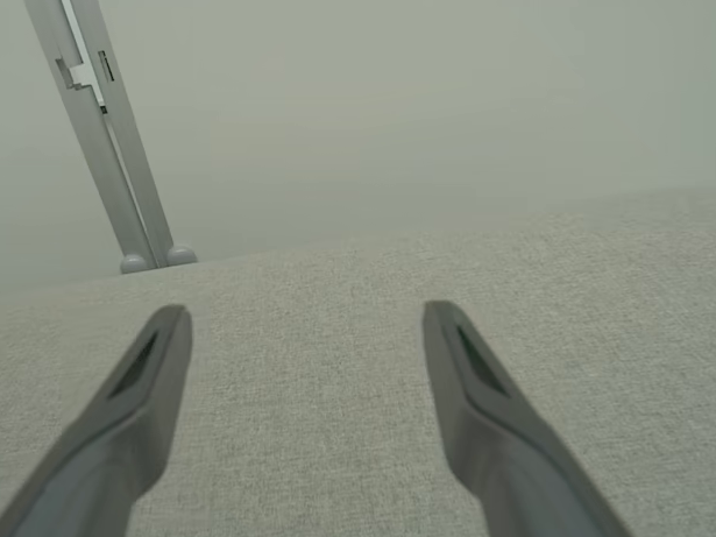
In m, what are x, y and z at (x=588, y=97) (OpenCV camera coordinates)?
(0.274, -0.205, 0.729)

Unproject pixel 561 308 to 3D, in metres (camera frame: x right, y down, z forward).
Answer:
(0.109, 0.022, 0.327)

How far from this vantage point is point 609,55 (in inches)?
27.87

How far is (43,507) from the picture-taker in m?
0.061

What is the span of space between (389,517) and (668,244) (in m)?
0.265

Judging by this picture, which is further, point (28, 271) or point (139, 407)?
point (28, 271)

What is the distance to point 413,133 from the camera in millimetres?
721

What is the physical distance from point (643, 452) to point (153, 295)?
0.306m

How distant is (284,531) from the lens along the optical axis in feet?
0.717

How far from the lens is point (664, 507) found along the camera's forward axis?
0.715 feet

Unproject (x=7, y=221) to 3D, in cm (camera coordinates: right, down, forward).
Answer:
(-46.1, -6.2, 70.6)

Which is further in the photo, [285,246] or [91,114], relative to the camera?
[285,246]

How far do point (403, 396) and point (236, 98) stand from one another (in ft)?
1.655

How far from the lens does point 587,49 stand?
0.701 m

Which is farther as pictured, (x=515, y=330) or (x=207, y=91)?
(x=207, y=91)

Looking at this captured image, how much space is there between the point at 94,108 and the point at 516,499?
0.710m

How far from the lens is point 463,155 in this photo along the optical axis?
743 millimetres

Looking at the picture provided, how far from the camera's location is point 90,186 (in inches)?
27.65

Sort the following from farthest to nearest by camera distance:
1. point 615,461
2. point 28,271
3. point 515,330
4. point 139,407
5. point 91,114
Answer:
point 28,271, point 91,114, point 515,330, point 615,461, point 139,407

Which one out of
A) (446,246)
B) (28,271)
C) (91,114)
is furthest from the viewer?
(28,271)

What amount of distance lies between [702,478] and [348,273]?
8.85 inches

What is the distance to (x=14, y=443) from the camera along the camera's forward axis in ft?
0.885

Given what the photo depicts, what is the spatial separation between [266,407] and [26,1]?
581 millimetres
